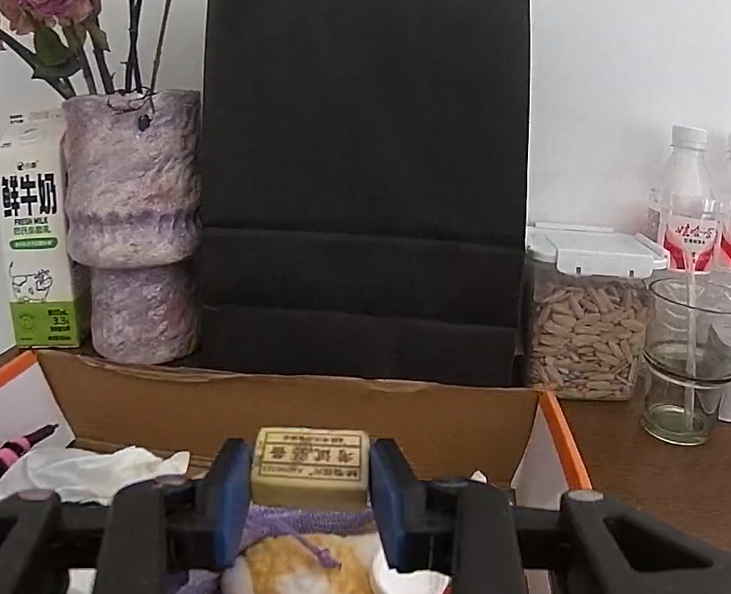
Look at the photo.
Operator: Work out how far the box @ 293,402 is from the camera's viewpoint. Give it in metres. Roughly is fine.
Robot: 0.36
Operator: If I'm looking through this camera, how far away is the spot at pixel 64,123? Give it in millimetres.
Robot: 523
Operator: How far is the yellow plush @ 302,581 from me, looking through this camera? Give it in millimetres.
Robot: 209
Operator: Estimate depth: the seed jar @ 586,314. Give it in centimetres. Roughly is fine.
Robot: 46
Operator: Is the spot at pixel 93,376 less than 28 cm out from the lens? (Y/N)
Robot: N
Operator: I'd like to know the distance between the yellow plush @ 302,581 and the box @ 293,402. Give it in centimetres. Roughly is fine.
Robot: 16
